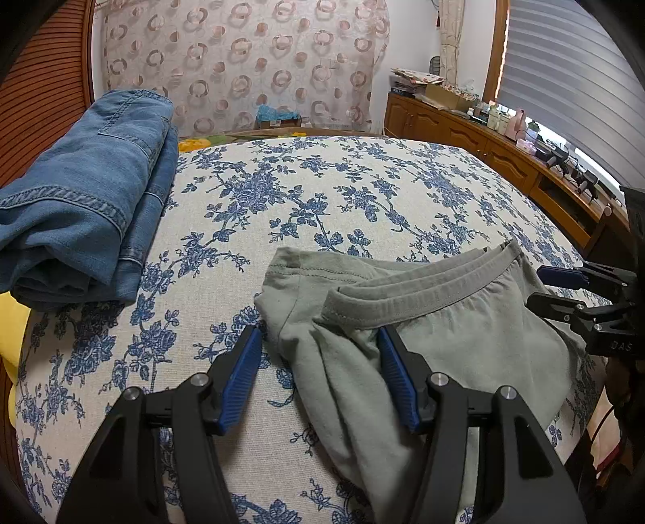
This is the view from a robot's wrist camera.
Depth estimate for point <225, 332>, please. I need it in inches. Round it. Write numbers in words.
Five inches

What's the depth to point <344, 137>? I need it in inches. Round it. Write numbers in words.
Fourteen inches

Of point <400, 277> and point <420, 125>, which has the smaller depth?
Point <400, 277>

